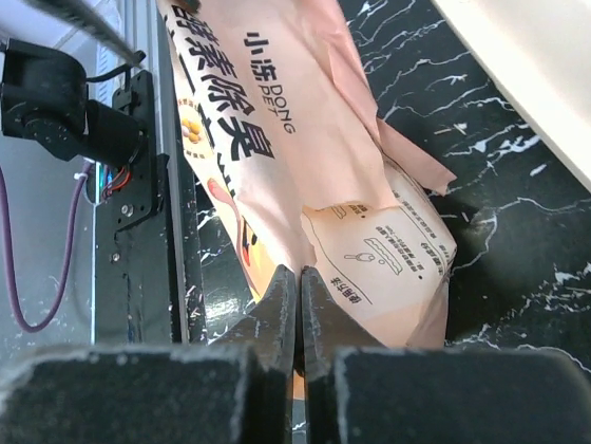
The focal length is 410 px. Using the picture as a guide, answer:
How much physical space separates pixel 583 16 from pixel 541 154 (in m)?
0.137

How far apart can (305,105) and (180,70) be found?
0.064m

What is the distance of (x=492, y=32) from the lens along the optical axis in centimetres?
20.2

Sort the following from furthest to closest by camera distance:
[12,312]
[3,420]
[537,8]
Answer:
[12,312] > [537,8] > [3,420]

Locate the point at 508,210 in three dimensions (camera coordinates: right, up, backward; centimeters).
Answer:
(13.5, 0.7, -25.7)

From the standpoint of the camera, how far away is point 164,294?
1.366 feet

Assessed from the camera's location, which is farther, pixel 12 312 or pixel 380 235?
pixel 12 312

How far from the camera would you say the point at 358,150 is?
20.5cm

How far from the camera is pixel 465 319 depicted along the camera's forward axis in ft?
0.841

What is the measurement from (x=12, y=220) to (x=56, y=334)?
251 mm

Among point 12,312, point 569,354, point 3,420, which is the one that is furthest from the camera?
point 12,312

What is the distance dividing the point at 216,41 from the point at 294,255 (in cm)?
12.4

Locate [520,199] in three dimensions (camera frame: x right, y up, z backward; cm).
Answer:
(14.1, 1.4, -25.5)

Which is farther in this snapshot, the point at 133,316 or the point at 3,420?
the point at 133,316

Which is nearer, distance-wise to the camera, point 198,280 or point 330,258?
point 330,258

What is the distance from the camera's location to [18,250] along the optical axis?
24.12 inches

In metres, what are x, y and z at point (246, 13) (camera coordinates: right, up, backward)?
(-0.026, 0.112, -0.223)

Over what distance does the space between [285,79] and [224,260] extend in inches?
8.35

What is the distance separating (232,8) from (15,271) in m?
0.563

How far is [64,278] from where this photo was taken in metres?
0.519

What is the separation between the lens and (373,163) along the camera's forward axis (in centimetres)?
20.6

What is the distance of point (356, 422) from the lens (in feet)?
0.107

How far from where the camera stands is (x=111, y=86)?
1.866ft
